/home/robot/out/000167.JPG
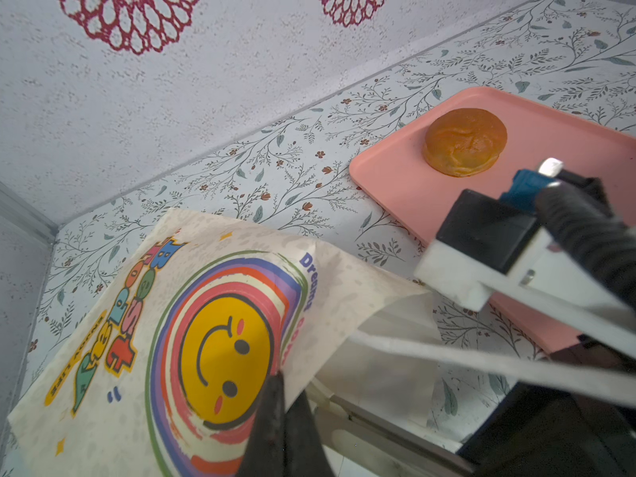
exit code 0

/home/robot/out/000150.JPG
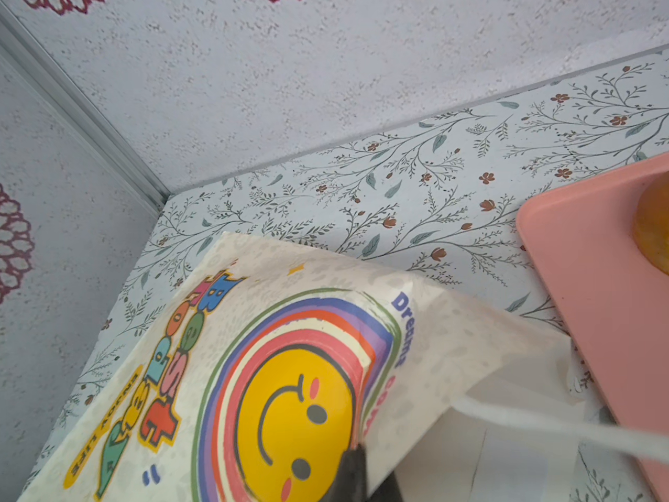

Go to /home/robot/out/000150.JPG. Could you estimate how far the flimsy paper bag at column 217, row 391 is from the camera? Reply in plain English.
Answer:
Approximately 6.0 inches.
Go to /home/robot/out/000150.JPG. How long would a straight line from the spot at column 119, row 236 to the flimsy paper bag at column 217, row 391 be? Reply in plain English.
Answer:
I'd say 21.9 inches.
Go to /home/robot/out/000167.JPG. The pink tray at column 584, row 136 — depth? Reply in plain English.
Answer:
About 15.3 inches from the camera.
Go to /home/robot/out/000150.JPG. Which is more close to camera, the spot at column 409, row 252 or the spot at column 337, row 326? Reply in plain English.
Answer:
the spot at column 337, row 326
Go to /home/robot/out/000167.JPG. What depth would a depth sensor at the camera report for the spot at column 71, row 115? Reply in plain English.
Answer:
Its depth is about 15.6 inches.
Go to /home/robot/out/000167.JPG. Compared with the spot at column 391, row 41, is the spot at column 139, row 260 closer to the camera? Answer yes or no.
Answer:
yes
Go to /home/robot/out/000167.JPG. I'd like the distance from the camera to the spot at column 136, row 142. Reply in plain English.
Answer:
It's 18.5 inches away.
